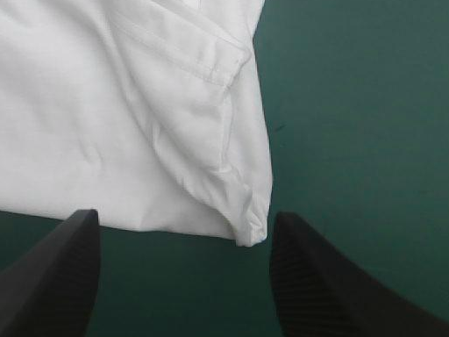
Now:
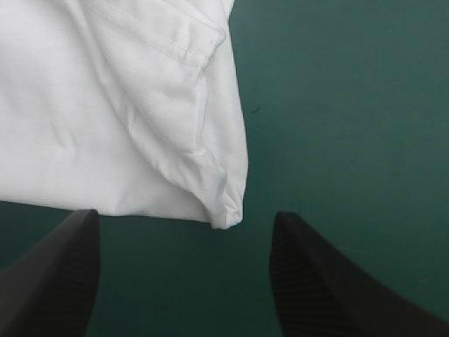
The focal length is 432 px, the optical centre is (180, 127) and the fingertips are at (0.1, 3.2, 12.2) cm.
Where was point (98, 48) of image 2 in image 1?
[125, 67]
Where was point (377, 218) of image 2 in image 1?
[404, 238]
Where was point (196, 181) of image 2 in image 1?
[222, 198]
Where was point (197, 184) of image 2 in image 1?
[223, 201]
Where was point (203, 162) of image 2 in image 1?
[228, 179]
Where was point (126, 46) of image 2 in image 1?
[153, 65]
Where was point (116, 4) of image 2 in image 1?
[143, 25]
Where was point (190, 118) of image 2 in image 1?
[216, 136]
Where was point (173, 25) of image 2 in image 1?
[199, 45]
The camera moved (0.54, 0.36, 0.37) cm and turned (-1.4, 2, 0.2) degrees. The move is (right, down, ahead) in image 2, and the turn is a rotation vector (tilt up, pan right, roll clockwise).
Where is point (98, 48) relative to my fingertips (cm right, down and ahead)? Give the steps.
Match in image 1: (125, 67)
Lens distortion: small
With the camera's turn undone = (125, 67) rotated by (1.4, -2, -0.2) degrees = (109, 56)
Disparity in x = 109 - 98 = 11 px
Pixels from centre = 109 - 180 = -71 px
Depth = (focal length * move right - pixels from centre * move ahead) / disparity = (432 * 0.54 - (-71) * 0.37) / 11 = (233.28 - (-26.27)) / 11 = 259.55 / 11 = 23.6 cm
Right of the camera = (x - centre x) * depth / focal length = (98 - 180) * 23.6 / 432 = -4.5 cm
Down from the camera = (y - centre y) * depth / focal length = (48 - 127) * 23.6 / 432 = -4.3 cm
Offset = (right, down, depth) - fingertips = (-4.5, -4.3, 23.6) - (0.1, 3.2, 12.2) = (-4.6, -7.5, 11.4) cm
Between the fingers? no
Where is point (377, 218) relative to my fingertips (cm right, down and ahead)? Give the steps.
Match in image 1: (404, 238)
Lens distortion: small
With the camera's turn undone = (404, 238) rotated by (1.4, -2, -0.2) degrees = (384, 224)
Disparity in x = 384 - 377 = 7 px, too small to triangulate
Estimated depth ~ 25.1 cm
Right of the camera ~ 11.3 cm
Down from the camera ~ 5.2 cm
Offset = (right, down, depth) - fingertips = (11.3, 5.2, 25.1) - (0.1, 3.2, 12.2) = (11.2, 2.0, 12.9) cm
Between the fingers? no
